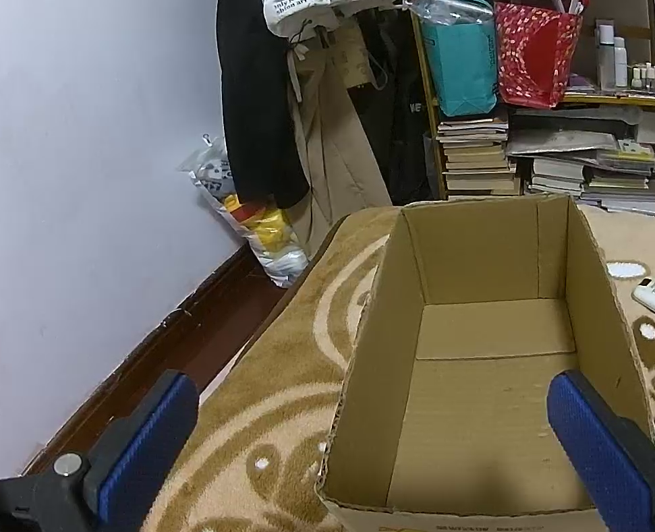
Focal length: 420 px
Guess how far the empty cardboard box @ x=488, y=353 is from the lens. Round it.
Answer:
That's 31 cm.
